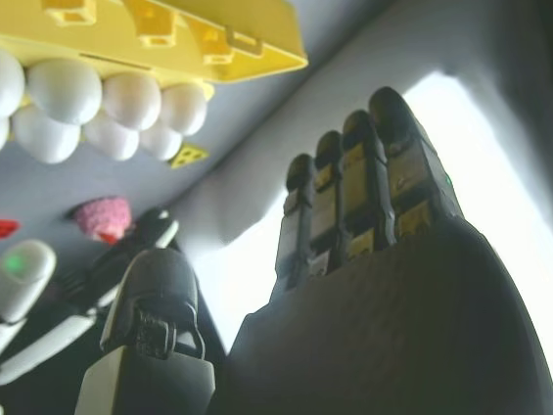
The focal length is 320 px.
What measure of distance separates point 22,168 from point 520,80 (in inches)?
17.87

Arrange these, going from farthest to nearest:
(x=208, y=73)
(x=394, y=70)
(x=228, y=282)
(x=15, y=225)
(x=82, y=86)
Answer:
(x=228, y=282) > (x=15, y=225) > (x=394, y=70) > (x=208, y=73) > (x=82, y=86)

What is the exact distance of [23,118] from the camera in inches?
8.22

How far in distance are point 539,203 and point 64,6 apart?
37.8cm

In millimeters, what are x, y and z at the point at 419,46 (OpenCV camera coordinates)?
(136, -153, 294)

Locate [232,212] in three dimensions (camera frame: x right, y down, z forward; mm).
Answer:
(-68, 9, 498)

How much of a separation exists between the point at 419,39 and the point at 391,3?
1.79 inches

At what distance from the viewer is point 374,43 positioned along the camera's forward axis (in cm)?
31.5

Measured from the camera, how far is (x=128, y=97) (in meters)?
0.21

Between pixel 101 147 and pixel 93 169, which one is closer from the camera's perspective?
pixel 101 147

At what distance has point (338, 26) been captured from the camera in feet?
0.99

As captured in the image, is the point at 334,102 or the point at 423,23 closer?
the point at 423,23

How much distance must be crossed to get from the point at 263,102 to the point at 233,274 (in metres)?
0.29

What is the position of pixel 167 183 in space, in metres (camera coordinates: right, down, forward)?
(-0.158, -0.035, 0.478)

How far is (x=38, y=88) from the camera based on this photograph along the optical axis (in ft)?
0.60

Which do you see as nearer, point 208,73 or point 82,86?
point 82,86

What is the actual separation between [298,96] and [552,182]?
10.84 inches

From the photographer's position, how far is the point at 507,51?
26.3cm

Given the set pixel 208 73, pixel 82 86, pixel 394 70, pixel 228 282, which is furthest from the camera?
pixel 228 282

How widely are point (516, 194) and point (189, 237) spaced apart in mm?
477

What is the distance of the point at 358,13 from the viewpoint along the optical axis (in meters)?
0.30

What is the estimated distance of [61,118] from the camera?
0.19 meters

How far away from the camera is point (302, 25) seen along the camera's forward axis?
0.931 ft
